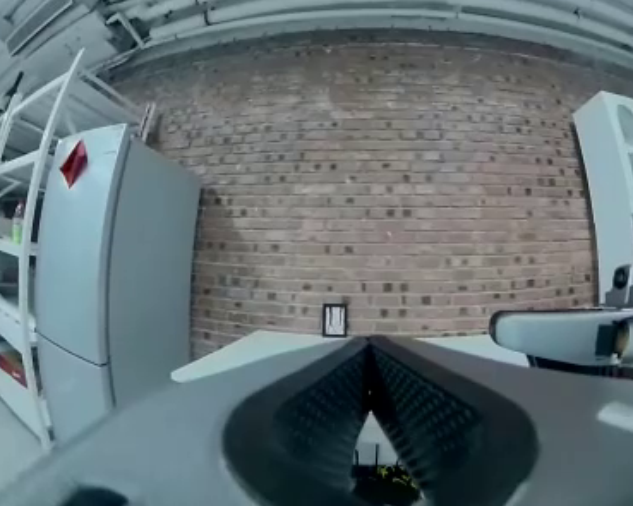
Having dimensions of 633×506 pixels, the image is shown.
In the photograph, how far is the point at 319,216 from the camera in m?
1.261

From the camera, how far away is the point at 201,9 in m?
1.191

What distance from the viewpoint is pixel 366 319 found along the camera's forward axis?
1194 mm

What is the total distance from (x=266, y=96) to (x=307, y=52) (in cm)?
39.5

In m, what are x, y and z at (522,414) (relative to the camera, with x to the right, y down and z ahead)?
(0.045, 0.039, 0.044)

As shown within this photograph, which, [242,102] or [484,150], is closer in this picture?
[484,150]

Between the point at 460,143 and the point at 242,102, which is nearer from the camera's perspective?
the point at 460,143

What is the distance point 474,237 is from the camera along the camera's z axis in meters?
1.094

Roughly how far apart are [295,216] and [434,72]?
3.736 ft

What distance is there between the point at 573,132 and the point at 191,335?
248.0 cm

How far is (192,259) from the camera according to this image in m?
1.406

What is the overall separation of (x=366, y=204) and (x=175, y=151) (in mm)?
1217

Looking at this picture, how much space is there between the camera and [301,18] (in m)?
1.169

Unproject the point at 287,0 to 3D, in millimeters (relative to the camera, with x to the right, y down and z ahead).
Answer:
(-232, -1423, 1092)

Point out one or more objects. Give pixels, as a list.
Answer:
- desk (265, 350)

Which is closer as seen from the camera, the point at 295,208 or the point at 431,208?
the point at 431,208

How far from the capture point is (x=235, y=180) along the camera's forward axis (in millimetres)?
1370

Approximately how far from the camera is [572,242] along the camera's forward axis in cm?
96.6
